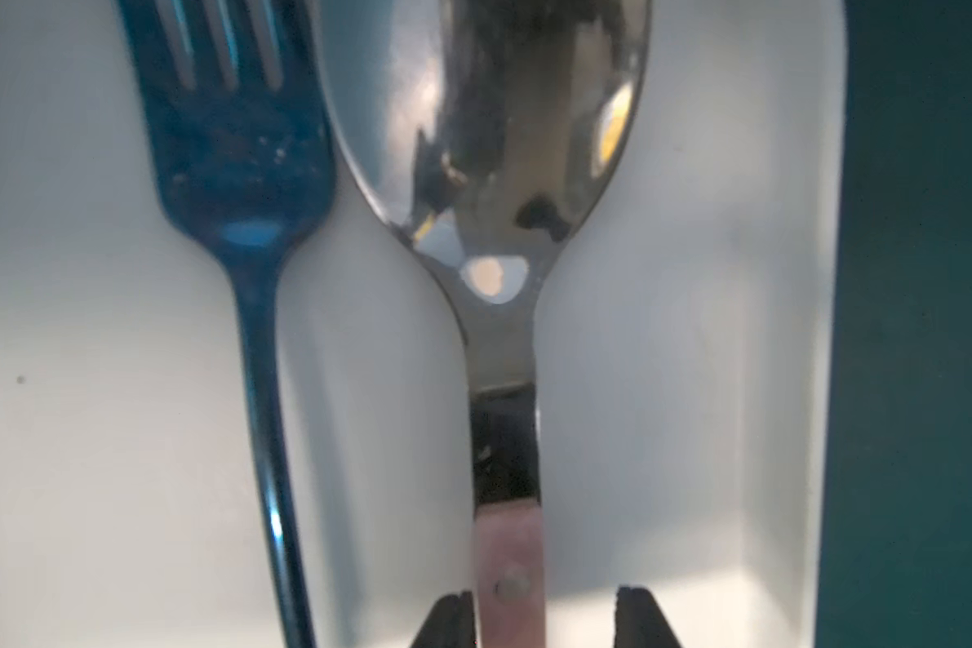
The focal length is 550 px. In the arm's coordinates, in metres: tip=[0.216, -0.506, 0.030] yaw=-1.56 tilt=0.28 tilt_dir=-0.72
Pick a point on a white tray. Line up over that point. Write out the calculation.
White tray: at (712, 352)
Spot straight below the gripper: (547, 589)
Offset right in the image ≈ 0.034 m
Offset up in the image ≈ 0.035 m
Image right, in the arm's axes = (cos(yaw), sin(yaw)) = (cos(-1.56), sin(-1.56)) = (0.011, -1.000)
Image up, in the arm's axes = (-sin(yaw), cos(yaw)) = (1.000, 0.011)
Move = offset right × image right + offset up × image up = 0.034 × (0.011, -1.000) + 0.035 × (1.000, 0.011) = (0.035, -0.034) m
Goal = tip + move = (0.216, -0.506) + (0.035, -0.034) = (0.251, -0.540) m
Length of the move = √(0.035² + (-0.034)²) = 0.049 m
Lined up before the move (within 0.02 m)? 0.049 ≥ 0.02, so no
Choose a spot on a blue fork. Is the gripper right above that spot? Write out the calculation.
Blue fork: at (234, 156)
Spot straight below the gripper: (547, 589)
Offset right in the image ≈ -0.043 m
Offset up in the image ≈ 0.069 m
Image right, in the arm's axes = (cos(yaw), sin(yaw)) = (cos(-1.56), sin(-1.56)) = (0.011, -1.000)
Image up, in the arm's axes = (-sin(yaw), cos(yaw)) = (1.000, 0.011)
Move = offset right × image right + offset up × image up = -0.043 × (0.011, -1.000) + 0.069 × (1.000, 0.011) = (0.069, 0.044) m
Goal = tip + move = (0.216, -0.506) + (0.069, 0.044) = (0.285, -0.462) m
Length of the move = √(0.069² + 0.044²) = 0.082 m
Lined up (within 0.02 m)? 0.082 ≥ 0.02, so no
